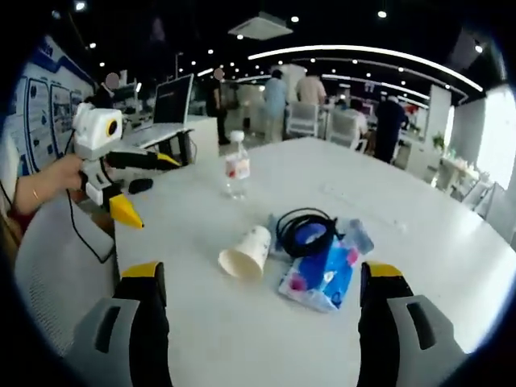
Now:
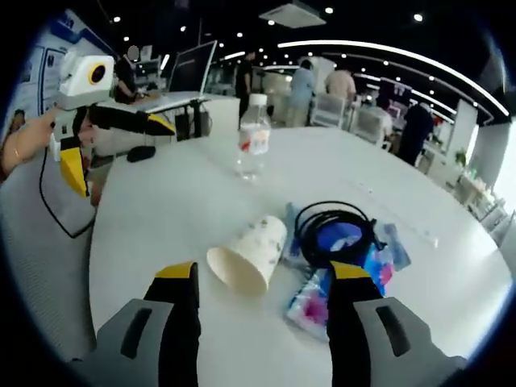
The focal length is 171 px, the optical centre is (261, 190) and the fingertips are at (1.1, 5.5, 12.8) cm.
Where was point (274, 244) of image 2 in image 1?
[262, 245]
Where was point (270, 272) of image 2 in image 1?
[263, 264]
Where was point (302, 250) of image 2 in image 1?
[284, 246]
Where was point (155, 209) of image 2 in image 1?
[167, 232]
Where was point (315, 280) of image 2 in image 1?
[295, 266]
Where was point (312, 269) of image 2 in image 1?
[292, 259]
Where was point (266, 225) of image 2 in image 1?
[255, 232]
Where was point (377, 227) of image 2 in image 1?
[340, 223]
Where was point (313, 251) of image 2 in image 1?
[293, 246]
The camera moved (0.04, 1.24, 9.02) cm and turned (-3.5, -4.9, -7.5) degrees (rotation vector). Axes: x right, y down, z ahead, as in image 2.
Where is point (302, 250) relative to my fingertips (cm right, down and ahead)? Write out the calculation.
Match in image 1: (284, 246)
Lens distortion: small
With the camera's turn undone = (284, 246) rotated by (3.5, 4.9, 7.5) degrees = (292, 239)
Shift in y = 239 − 250 = -11 px
Pixels from centre = 239 − 190 = 49 px
Depth = (focal length × move down − pixels from centre × move ahead) ÷ shift = (171 × 1.24 − 49 × 9.02) ÷ (-11) = (212.04 − 441.98) ÷ (-11) = -229.94 ÷ (-11) = 20.9 cm
Right of the camera ≈ 5.4 cm
Down from the camera ≈ 7.8 cm
From the fingertips = (right, down, depth) − fingertips = (5.4, 7.8, 20.9) − (1.1, 5.5, 12.8) = (4.3, 2.3, 8.1) cm
Between the fingers? no
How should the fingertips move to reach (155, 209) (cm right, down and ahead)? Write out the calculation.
Match in image 1: (167, 232)
Lens distortion: large, but it has little effect on this depth
With the camera's turn undone = (167, 232) rotated by (3.5, 4.9, 7.5) degrees = (182, 209)
Shift in x = 182 − 155 = 27 px
Pixels from centre = 182 − 261 = -79 px
Depth = (focal length × move right − pixels from centre × move ahead) ÷ shift = (171 × 0.04 − (-79) × 9.02) ÷ 27 = (6.84 − (-712.58)) ÷ 27 = 719.42 ÷ 27 = 26.6 cm
Right of the camera ≈ -19.2 cm
Down from the camera ≈ 3.4 cm
From the fingertips = (right, down, depth) − fingertips = (-19.2, 3.4, 26.6) − (1.1, 5.5, 12.8) = (-20.3, -2.1, 13.8) cm
Between the fingers? no
